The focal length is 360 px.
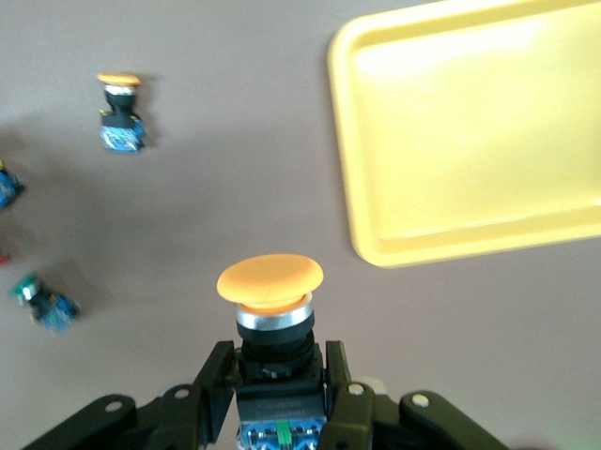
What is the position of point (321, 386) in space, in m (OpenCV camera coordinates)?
(0.007, 0.059, 0.133)

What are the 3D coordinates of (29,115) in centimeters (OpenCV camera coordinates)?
(-30.0, -12.2, 39.6)

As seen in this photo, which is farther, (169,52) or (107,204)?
(107,204)

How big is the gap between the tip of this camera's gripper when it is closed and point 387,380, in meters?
0.413

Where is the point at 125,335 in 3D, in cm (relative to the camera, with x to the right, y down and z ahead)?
(-24.4, 15.0, 49.7)

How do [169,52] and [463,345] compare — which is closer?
[169,52]

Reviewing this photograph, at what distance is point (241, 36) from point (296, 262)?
0.307 m

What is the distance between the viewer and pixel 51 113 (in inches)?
15.54

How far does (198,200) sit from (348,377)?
342 mm

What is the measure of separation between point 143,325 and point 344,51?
0.422 metres

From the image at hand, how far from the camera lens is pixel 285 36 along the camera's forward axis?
1.196 feet

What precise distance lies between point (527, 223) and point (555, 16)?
216mm

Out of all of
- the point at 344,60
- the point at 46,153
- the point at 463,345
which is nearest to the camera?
the point at 344,60

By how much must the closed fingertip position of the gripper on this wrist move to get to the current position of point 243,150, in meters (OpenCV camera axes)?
(-0.055, -0.145, 0.243)

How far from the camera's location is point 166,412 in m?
0.106

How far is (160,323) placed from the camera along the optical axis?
0.490 m

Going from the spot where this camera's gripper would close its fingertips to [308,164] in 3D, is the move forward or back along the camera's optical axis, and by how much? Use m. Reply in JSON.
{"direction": "forward", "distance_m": 0.247}

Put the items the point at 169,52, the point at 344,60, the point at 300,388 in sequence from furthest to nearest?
the point at 169,52, the point at 344,60, the point at 300,388

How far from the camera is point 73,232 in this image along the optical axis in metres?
0.443

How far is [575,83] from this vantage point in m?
0.376

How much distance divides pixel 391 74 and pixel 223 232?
0.853ft

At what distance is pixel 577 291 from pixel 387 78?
0.367 meters

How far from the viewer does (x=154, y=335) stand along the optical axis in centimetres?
49.7

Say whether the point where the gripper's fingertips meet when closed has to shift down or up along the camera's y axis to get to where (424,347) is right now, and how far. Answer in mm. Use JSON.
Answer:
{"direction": "down", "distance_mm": 107}

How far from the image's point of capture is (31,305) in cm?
44.1

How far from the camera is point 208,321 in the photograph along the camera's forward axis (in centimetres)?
48.8
